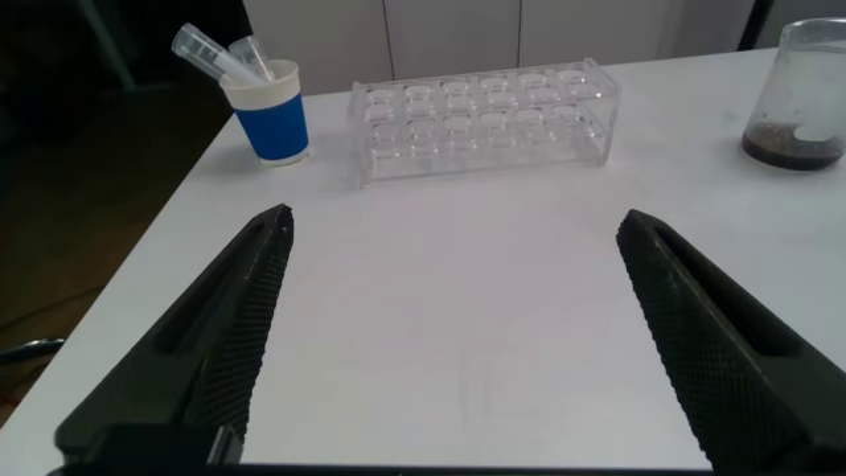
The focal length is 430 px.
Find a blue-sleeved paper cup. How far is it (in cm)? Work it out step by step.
Position in the image: (269, 103)
Edge pixels: (262, 85), (286, 163)
Apparent size = sqrt((286 - 262)**2 + (163 - 85)**2) = 82 px
True size ~ 8.5 cm
Distance from the camera = focal length * true size / apparent size = 430 * 8.5 / 82 = 44.6 cm
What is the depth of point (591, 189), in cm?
37.9
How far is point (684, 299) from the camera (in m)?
0.09
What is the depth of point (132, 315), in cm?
31.7
